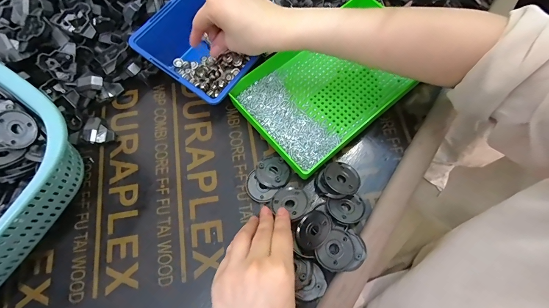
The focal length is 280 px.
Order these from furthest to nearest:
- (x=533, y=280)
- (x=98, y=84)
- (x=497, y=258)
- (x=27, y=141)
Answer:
(x=98, y=84) > (x=27, y=141) > (x=497, y=258) > (x=533, y=280)

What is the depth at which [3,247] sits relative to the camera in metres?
0.27

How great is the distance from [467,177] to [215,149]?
957 mm

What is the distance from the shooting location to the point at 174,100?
39.2 centimetres

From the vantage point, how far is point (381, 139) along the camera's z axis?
0.36 meters

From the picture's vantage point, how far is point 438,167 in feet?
3.39

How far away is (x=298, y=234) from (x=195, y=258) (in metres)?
0.12

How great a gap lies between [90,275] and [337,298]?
276mm

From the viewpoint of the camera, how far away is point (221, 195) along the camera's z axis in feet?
1.13

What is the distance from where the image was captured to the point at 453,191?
3.324 feet

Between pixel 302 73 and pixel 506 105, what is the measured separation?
22.5 cm

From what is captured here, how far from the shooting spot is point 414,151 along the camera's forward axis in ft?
1.13

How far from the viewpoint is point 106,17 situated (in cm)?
38.0

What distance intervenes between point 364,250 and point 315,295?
0.07m

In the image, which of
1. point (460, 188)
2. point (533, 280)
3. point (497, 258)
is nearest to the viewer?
point (533, 280)

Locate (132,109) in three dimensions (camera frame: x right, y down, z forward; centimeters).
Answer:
(-19.7, -6.1, 39.1)

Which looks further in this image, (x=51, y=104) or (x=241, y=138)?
(x=241, y=138)

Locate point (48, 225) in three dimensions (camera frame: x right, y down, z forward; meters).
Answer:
(-0.250, 0.080, 0.312)

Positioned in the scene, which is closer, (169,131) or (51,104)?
(51,104)

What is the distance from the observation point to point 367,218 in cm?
32.4

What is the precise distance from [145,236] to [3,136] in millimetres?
192

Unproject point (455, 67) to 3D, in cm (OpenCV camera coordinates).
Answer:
(17.5, -8.4, 27.3)

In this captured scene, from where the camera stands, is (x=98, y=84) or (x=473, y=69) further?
(x=98, y=84)
